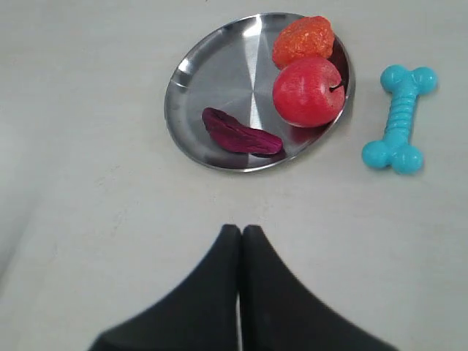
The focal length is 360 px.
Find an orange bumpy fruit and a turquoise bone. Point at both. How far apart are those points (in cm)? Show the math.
Orange bumpy fruit: at (303, 39), depth ≈ 43.3 cm
Turquoise bone: at (400, 120), depth ≈ 39.6 cm
Offset in the image plane ≈ 14.0 cm
Depth offset = 43.3 - 39.6 = 3.7 cm
Distance = sqrt(offset in the image plane^2 + depth offset^2) = sqrt(14.0^2 + 3.7^2) = 14.5 cm
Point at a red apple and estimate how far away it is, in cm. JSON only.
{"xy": [308, 93], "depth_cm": 38.8}
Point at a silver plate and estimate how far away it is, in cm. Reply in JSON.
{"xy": [220, 73], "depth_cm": 53.4}
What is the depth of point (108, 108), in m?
0.58
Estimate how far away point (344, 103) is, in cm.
42.7
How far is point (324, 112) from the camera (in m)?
0.40
